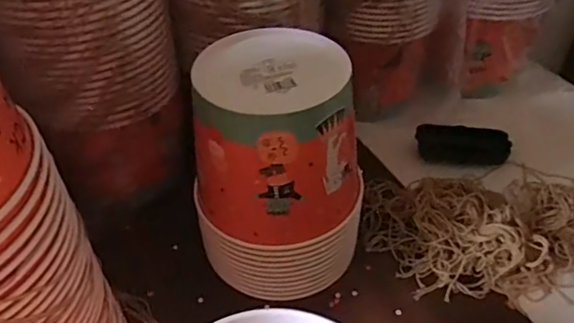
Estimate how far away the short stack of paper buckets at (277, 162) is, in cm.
48.1
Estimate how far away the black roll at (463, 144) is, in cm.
63.2
